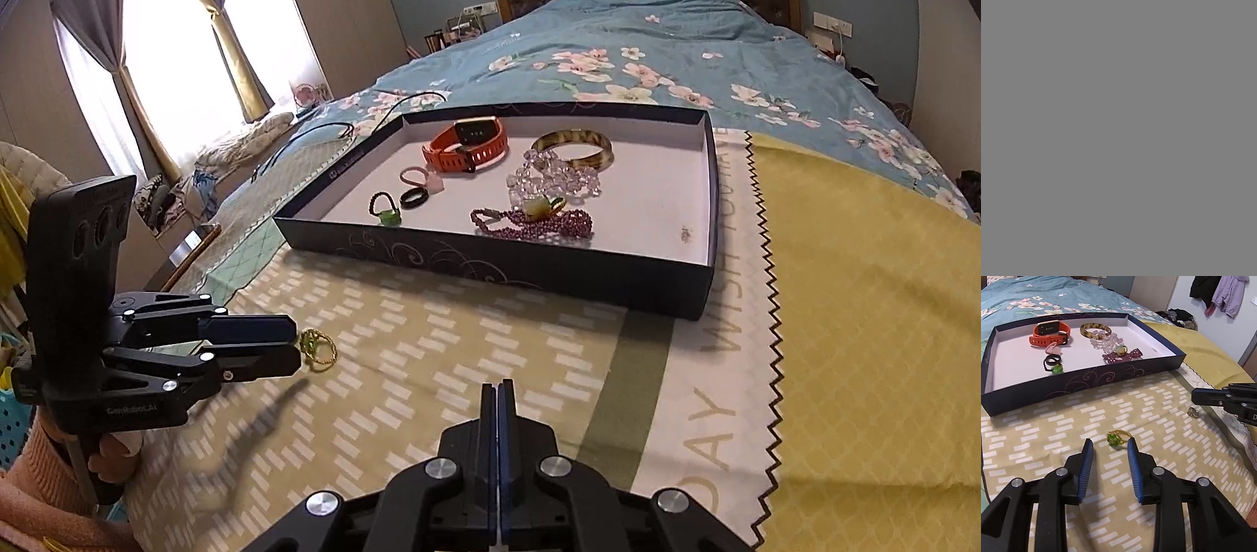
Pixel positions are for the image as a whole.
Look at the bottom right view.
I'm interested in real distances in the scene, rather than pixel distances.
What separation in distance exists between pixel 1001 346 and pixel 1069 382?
175mm

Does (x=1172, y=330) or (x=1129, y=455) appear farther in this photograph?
(x=1172, y=330)

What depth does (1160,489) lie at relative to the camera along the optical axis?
7.0cm

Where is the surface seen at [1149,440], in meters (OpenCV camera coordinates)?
(0.031, 0.027, 0.150)

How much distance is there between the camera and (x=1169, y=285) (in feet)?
4.617

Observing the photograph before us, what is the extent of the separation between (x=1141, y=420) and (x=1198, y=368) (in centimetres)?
21.3

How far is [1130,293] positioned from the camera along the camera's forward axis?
6.684ft

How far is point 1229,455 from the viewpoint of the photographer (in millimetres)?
162

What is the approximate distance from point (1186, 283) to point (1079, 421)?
2115 millimetres

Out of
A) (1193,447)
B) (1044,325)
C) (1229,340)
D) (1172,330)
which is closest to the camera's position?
(1193,447)

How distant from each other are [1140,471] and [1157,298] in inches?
93.35

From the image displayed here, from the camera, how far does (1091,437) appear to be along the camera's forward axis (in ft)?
0.450

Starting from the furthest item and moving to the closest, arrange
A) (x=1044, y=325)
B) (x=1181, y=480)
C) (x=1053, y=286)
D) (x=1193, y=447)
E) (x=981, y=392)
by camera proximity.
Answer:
(x=1053, y=286)
(x=1044, y=325)
(x=1193, y=447)
(x=981, y=392)
(x=1181, y=480)

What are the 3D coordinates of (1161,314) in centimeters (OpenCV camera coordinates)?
(52.3, -117.1, 148.0)

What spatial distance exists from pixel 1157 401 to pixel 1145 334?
18.5 centimetres

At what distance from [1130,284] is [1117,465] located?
2.871 meters

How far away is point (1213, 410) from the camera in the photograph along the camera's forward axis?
0.686 feet

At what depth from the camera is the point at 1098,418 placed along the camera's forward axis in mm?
152

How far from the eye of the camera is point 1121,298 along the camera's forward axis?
94.3 centimetres

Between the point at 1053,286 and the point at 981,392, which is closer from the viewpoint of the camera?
the point at 981,392

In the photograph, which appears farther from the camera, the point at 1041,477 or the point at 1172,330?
the point at 1172,330

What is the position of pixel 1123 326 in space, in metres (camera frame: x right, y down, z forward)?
(0.013, -0.208, 0.319)

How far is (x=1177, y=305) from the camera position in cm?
148.7
